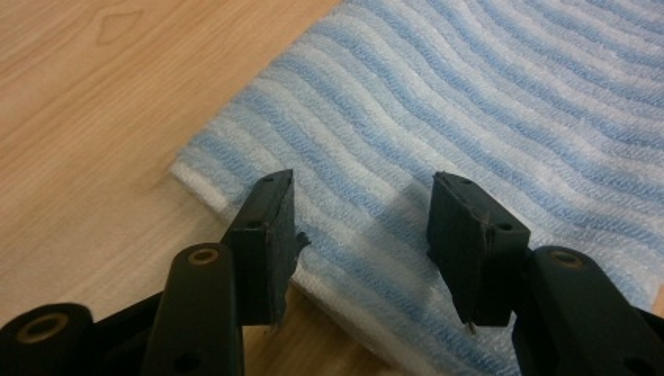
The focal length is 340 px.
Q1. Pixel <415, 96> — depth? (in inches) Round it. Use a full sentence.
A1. From where the picture was taken, pixel <415, 96> is about 5 inches away.

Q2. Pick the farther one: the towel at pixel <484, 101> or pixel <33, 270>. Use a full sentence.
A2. When the towel at pixel <484, 101> and pixel <33, 270> are compared by camera distance, the farther is the towel at pixel <484, 101>.

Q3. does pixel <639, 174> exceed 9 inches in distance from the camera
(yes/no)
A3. No

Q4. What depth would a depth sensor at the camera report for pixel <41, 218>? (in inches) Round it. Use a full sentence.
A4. The camera sees pixel <41, 218> at a depth of 4 inches.

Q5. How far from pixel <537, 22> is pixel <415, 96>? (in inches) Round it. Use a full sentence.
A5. The distance separating pixel <415, 96> and pixel <537, 22> is roughly 3 inches.

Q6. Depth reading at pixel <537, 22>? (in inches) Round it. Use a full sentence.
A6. In this image, the depth of pixel <537, 22> is roughly 6 inches.

